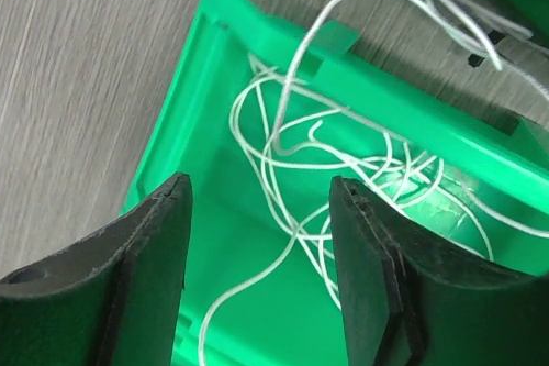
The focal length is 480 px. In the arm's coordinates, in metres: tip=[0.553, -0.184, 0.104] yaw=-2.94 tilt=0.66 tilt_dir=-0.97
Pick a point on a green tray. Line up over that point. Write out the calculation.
Green tray: at (275, 346)
Spot straight below the gripper: (316, 120)
Offset right in the picture ≈ -0.001 m
Offset up in the picture ≈ -0.072 m
Picture right, in the arm's axes = (cos(yaw), sin(yaw)) = (cos(-2.94), sin(-2.94)) = (-0.980, -0.200)
Picture up, in the arm's axes = (-sin(yaw), cos(yaw)) = (0.200, -0.980)
Move = offset right × picture right + offset up × picture up = -0.001 × (-0.980, -0.200) + (-0.072) × (0.200, -0.980) = (-0.013, 0.071) m
Target = tip + move = (0.553, -0.184) + (-0.013, 0.071) = (0.540, -0.113) m
Length of the move = √((-0.013)² + 0.071²) = 0.072 m
Lined up before moving (within 0.02 m)? 0.072 ≥ 0.02, so no
